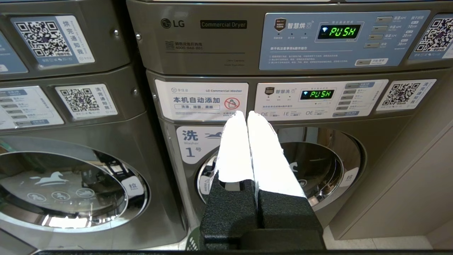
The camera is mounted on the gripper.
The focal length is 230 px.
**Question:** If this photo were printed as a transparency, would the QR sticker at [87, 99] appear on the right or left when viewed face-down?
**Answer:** Right.

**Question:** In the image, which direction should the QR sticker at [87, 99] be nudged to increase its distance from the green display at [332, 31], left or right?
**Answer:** Left.

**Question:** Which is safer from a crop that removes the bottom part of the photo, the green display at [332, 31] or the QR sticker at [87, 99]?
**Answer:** The green display.

